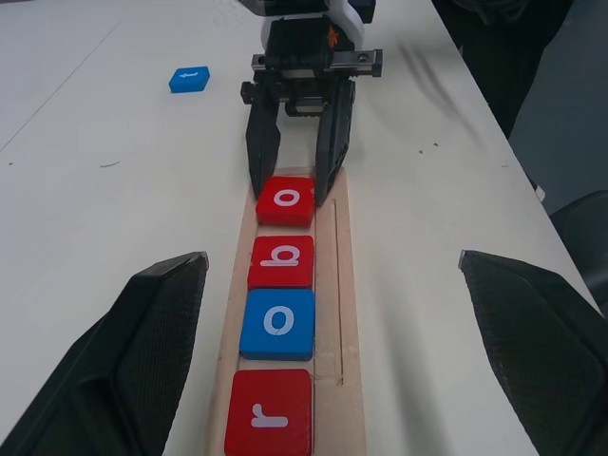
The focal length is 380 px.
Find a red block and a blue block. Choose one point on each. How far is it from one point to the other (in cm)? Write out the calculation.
Red block: at (271, 401), depth ≈ 13.9 cm
Blue block: at (277, 332), depth ≈ 15.7 cm
Difference across the image ≈ 2.1 cm
Depth difference = 15.7 - 13.9 = 1.8 cm
Straight-line distance = sqrt(difference across the image^2 + depth difference^2) = sqrt(2.1^2 + 1.8^2) = 2.8 cm
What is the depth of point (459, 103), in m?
0.280
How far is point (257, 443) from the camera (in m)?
0.131
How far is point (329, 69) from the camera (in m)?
0.209
